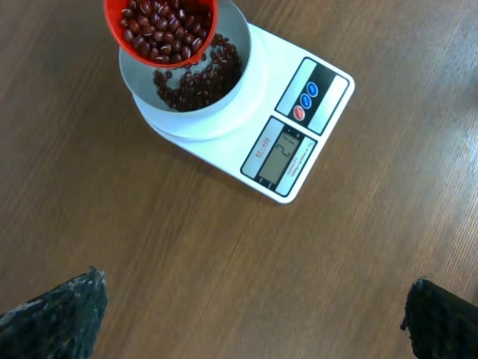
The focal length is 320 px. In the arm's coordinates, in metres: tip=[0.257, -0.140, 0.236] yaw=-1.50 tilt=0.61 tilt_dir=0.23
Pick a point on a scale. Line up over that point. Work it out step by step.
Scale: at (326, 114)
Going straight down, the gripper lands at: (286, 248)
Gap right in the picture: about 0.042 m
Gap up in the picture: about 0.138 m
Picture right, in the arm's axes = (cos(yaw), sin(yaw)) = (cos(-1.50), sin(-1.50)) = (0.071, -0.997)
Picture up, in the arm's axes = (-sin(yaw), cos(yaw)) = (0.997, 0.071)
Move = gap right * picture right + gap up * picture up = 0.042 * (0.071, -0.997) + 0.138 * (0.997, 0.071) = (0.141, -0.032) m
Target = tip + move = (0.257, -0.140) + (0.141, -0.032) = (0.398, -0.172) m
Length of the move = sqrt(0.141^2 + (-0.032)^2) = 0.145 m
Lined up already (within 0.02 m)? 0.145 >= 0.02, so no
